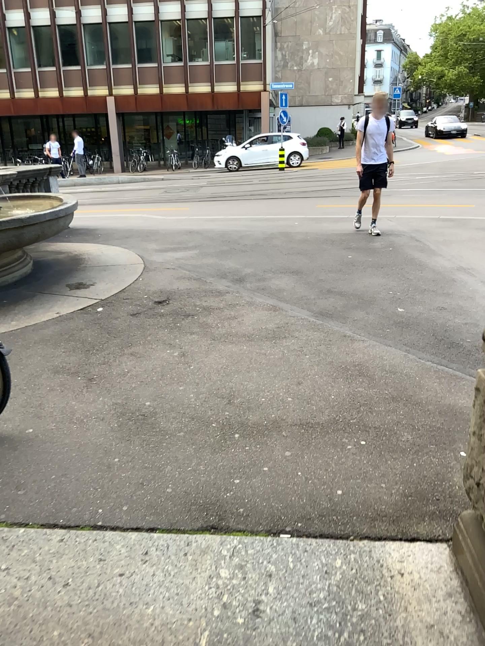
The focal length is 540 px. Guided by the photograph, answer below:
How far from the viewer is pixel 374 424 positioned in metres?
2.87

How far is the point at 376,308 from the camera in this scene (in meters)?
4.67

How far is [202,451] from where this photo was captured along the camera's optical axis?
2.67 meters

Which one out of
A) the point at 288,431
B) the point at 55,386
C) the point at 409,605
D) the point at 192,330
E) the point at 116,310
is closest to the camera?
the point at 409,605

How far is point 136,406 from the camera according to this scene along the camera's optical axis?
315cm

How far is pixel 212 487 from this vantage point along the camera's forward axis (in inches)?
93.9

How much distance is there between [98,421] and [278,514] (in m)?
1.25

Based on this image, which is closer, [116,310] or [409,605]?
[409,605]

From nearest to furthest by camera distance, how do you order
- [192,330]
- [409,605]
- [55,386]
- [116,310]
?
[409,605] → [55,386] → [192,330] → [116,310]

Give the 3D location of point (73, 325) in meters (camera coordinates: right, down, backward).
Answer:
(-1.43, 0.08, -4.57)

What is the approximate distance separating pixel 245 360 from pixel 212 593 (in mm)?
2027

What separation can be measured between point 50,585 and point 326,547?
994 millimetres

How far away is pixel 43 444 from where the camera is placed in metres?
2.77

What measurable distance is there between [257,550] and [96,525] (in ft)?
2.19

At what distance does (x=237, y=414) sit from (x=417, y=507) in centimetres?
113

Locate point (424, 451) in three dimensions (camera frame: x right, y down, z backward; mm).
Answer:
(880, 654, -2590)

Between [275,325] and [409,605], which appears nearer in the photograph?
[409,605]

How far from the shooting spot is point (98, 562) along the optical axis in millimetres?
1975

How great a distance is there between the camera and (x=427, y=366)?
140 inches

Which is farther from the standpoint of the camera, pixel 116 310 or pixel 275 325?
pixel 116 310

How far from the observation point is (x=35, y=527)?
219 cm

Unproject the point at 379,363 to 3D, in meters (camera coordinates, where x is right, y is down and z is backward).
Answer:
(0.93, 0.32, -3.62)

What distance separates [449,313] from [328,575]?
3.07 m
